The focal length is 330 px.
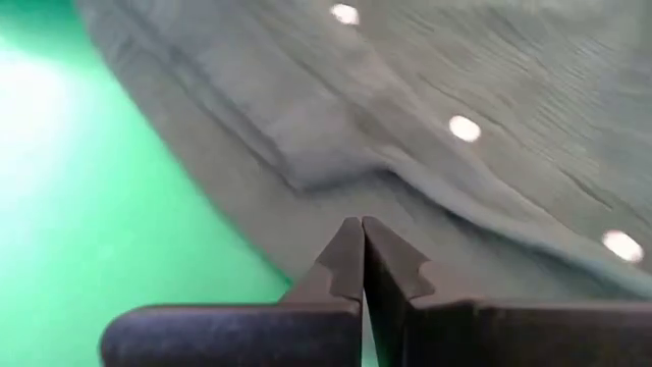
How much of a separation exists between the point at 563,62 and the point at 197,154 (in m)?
0.232

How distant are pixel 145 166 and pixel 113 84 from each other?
0.055 meters

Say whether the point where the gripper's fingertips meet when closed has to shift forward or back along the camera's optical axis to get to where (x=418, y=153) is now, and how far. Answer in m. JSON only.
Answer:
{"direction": "forward", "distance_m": 0.062}

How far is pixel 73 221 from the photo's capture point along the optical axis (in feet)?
0.524

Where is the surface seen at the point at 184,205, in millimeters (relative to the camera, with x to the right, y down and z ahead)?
(-71, 11, 166)

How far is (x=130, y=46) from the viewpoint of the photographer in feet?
0.585

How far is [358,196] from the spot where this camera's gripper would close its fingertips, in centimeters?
6.0

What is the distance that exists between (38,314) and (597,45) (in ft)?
1.152

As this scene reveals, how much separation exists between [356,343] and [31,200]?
19.0 centimetres

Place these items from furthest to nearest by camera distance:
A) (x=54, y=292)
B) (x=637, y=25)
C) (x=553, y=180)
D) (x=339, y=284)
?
(x=637, y=25)
(x=553, y=180)
(x=54, y=292)
(x=339, y=284)

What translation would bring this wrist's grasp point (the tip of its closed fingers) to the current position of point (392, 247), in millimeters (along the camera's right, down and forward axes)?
(6, -3, -27)

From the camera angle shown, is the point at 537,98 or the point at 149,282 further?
the point at 537,98

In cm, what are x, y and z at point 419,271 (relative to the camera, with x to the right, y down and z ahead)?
(1.9, 1.8, 6.9)

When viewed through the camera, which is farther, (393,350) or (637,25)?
(637,25)

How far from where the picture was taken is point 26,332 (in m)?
0.142

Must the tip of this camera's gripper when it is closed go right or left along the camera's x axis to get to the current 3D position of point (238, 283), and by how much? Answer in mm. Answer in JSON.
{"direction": "left", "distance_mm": 52}

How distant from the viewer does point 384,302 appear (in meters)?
0.076

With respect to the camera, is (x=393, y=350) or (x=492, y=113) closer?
(x=393, y=350)

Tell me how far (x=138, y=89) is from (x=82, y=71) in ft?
0.127

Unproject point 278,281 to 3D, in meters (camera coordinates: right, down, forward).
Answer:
(-0.023, 0.047, 0.159)

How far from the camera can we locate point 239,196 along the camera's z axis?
165 mm

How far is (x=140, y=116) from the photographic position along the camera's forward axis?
0.179 metres

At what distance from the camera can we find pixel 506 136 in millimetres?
193

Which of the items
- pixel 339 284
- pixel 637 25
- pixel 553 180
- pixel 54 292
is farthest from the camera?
pixel 637 25

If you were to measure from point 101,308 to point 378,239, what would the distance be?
0.137 meters

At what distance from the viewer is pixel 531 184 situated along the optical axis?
0.184 meters

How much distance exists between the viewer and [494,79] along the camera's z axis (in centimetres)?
20.4
